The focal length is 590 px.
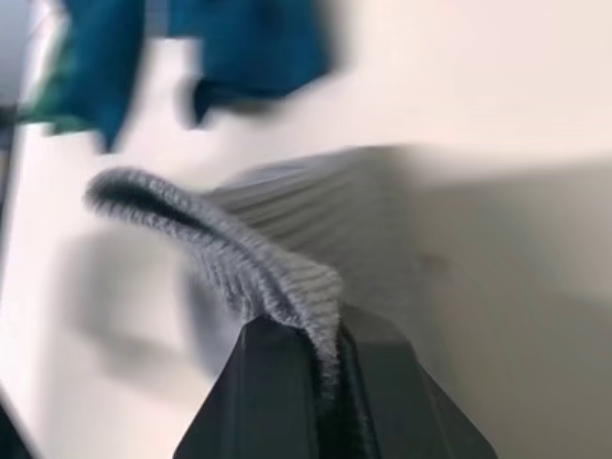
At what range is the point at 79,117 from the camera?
1.217 feet

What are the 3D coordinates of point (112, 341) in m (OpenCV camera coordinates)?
(-0.111, 0.065, 0.330)

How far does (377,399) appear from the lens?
66mm

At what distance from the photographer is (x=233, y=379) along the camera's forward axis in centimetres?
6.9

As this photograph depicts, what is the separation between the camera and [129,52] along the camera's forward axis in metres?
0.355

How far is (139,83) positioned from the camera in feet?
1.202

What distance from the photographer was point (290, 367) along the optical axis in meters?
0.069

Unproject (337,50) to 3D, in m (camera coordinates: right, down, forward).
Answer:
(0.011, -0.064, 0.217)

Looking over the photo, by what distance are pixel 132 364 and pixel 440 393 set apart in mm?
265

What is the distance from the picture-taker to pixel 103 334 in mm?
344

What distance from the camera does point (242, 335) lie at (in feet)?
0.242

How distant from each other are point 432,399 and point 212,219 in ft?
0.126

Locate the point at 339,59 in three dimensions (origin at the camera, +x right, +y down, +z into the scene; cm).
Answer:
(1.1, -6.0, 21.5)

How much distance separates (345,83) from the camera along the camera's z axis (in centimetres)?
21.1
